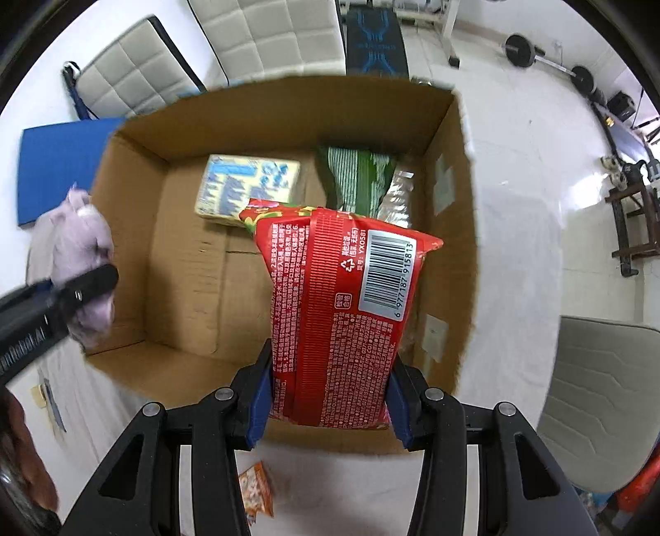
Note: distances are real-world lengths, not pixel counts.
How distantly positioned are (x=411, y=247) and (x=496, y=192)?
0.234 m

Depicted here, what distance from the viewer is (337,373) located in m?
0.091

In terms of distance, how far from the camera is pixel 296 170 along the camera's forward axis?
19.9 centimetres

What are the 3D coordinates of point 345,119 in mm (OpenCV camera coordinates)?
(14, -137, 184)

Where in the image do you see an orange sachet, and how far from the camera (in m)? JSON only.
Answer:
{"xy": [256, 489], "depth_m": 0.220}

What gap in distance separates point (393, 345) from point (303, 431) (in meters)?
0.102

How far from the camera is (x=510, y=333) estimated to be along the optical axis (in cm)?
22.1

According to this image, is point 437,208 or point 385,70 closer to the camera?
point 437,208

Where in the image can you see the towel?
[81, 264]

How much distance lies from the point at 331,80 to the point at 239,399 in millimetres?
194

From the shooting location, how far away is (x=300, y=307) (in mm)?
86

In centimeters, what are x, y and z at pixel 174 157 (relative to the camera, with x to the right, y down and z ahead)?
(-19.5, -15.4, 24.9)

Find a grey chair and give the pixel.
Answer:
(602, 396)

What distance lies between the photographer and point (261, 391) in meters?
0.080

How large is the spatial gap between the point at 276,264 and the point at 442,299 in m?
0.128

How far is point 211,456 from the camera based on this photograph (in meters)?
0.047

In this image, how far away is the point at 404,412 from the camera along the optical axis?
2.80 inches

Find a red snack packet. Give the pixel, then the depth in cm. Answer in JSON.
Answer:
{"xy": [342, 313], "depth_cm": 8.6}

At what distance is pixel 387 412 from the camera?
0.095 m

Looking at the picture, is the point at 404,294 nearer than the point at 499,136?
Yes

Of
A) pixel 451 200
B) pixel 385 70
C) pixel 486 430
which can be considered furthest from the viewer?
pixel 385 70
